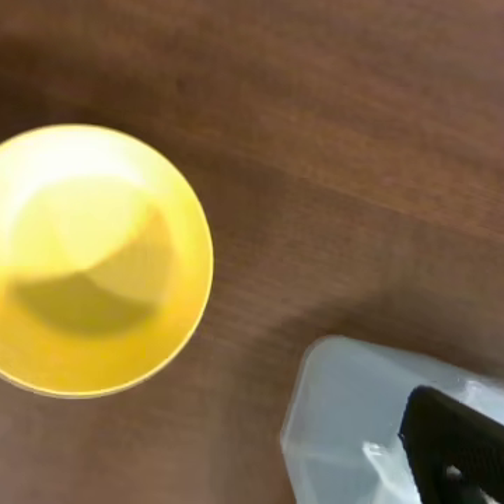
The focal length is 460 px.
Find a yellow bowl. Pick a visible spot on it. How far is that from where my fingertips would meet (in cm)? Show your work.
Where the fingertips would meet: pixel (187, 414), depth ≈ 9.5 cm
Yellow bowl: pixel (73, 247), depth ≈ 24.3 cm
Forward = object depth - fingertip depth = 24.3 - 9.5 = 14.8 cm
Right of the fingertips ≈ -6.3 cm
Down from the fingertips ≈ -3.7 cm
Distance = sqrt(forward^2 + right^2 + down^2) = sqrt(14.8^2 + (-6.3)^2 + (-3.7)^2) = 16.5 cm
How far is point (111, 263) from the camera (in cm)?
24.5
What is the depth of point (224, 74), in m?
0.245
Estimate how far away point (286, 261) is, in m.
0.254
